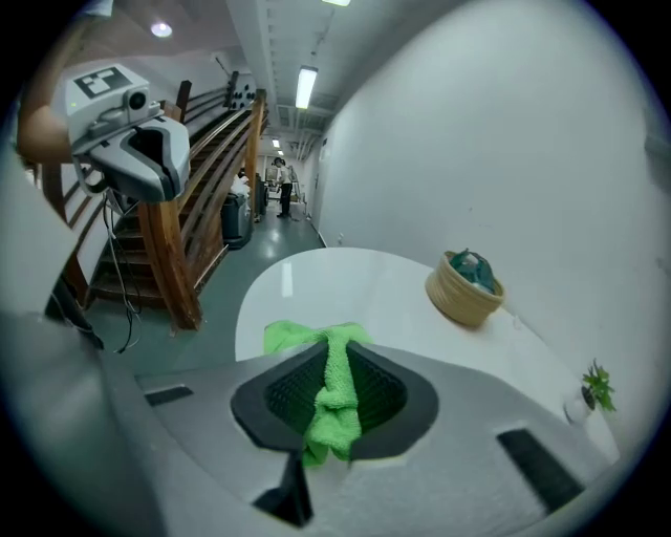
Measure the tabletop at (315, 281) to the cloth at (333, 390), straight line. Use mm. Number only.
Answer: 230
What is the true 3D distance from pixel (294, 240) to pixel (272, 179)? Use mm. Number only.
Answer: 2427
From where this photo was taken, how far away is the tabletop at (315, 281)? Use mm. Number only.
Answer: 305
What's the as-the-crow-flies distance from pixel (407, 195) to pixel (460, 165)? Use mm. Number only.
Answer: 317
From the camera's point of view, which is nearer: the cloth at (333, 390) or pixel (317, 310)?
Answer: cloth at (333, 390)
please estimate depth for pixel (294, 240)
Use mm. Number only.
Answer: 2498
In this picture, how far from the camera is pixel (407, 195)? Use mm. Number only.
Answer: 740
